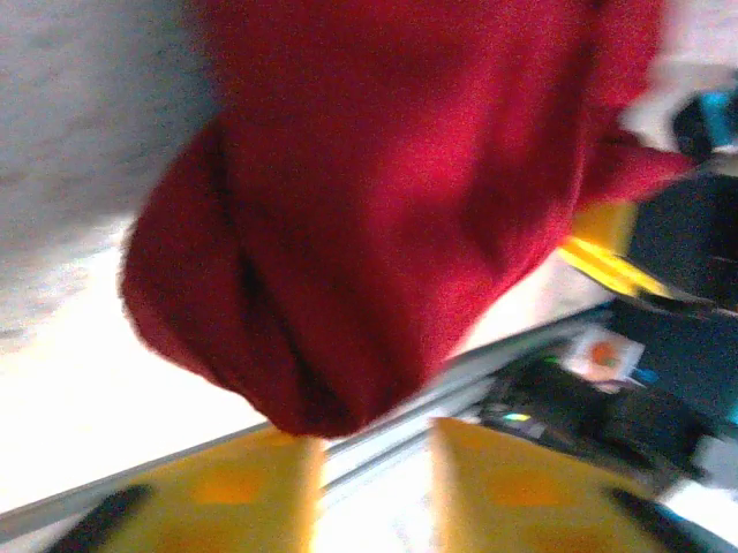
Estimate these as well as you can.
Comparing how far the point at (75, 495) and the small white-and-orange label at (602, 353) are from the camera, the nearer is the point at (75, 495).
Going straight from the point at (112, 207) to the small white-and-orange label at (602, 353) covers 60 cm.
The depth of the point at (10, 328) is 9 cm.
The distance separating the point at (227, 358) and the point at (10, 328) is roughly 5 cm.
